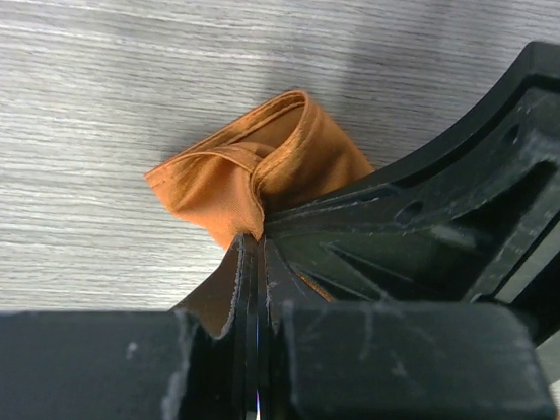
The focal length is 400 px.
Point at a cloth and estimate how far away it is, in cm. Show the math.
Pixel: (282, 155)
Endpoints: (182, 218), (337, 125)
Apparent span = sqrt((337 - 182)^2 + (218 - 125)^2) = 181 px
Actual span ≈ 7.4 cm
Distance from the camera = focal length * actual span / apparent span = 400 * 7.4 / 181 = 16.4 cm
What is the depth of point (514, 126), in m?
0.09
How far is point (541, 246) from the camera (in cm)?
8.7
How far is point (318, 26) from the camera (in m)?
0.16
